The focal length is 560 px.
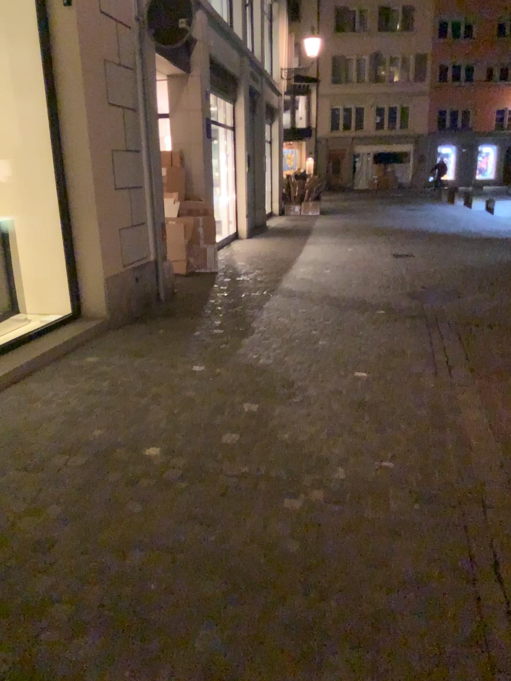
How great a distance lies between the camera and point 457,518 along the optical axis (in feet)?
7.69

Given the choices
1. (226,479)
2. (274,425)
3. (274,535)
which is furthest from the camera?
(274,425)

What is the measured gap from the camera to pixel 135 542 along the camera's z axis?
2.17 meters

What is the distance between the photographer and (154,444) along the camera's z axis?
296 centimetres

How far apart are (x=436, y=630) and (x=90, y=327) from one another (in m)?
3.88

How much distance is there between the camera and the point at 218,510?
2385 mm

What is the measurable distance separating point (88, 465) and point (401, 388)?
2066 mm

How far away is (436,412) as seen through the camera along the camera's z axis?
3.36 meters

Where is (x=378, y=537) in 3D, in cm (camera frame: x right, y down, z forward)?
(49, 81, 221)

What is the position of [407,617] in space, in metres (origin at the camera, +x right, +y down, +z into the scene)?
(0.49, 0.92, 1.81)

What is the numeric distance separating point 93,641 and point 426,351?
3454mm

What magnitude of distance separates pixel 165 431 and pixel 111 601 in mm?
1296

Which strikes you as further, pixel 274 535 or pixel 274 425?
pixel 274 425

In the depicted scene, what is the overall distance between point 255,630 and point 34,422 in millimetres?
1943

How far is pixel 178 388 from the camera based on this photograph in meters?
3.71

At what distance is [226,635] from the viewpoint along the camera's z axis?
1.73 metres

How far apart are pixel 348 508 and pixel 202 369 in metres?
1.88

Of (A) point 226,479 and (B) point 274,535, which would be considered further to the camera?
(A) point 226,479

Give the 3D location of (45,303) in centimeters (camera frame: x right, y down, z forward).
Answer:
(-182, -26, 488)

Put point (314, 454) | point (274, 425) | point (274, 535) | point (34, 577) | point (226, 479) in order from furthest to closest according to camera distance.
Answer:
point (274, 425)
point (314, 454)
point (226, 479)
point (274, 535)
point (34, 577)

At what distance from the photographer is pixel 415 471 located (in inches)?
106

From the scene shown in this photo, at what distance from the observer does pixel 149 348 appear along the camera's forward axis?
4504 millimetres
